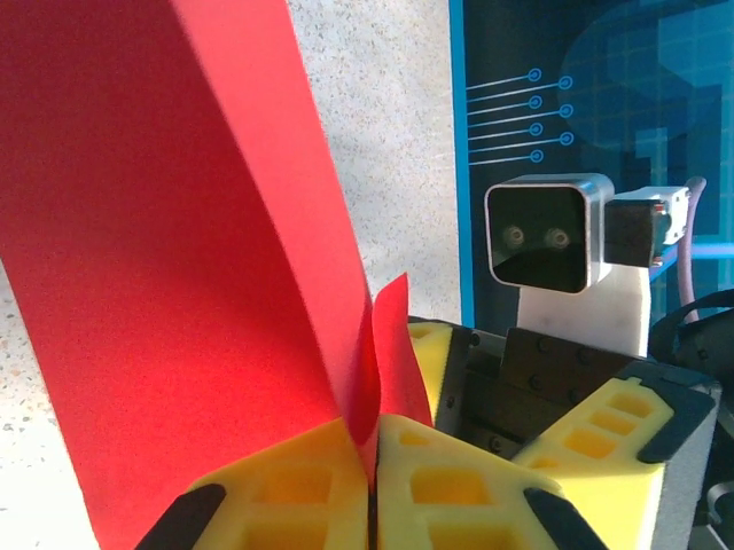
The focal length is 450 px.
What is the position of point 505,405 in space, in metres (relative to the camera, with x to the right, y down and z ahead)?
(0.057, 0.054, 0.183)

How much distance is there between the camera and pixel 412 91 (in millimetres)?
480

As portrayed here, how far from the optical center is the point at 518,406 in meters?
0.179

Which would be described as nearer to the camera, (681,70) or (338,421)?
(338,421)

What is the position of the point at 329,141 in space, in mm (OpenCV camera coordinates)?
(-29, -104, 348)

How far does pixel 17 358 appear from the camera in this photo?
6.72 inches

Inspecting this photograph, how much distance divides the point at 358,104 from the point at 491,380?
0.281 meters

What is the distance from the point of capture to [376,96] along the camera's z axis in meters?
0.413

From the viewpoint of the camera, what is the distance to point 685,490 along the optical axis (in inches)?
4.37

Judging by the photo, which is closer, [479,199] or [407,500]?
[407,500]

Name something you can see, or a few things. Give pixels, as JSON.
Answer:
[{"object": "red paper", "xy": [173, 288]}]

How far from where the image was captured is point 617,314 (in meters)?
0.160

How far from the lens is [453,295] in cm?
59.0

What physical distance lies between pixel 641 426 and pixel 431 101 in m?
0.483

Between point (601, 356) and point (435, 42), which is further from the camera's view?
point (435, 42)

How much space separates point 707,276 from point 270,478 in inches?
24.70

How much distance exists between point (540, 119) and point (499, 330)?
305 mm

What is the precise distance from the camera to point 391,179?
438 millimetres
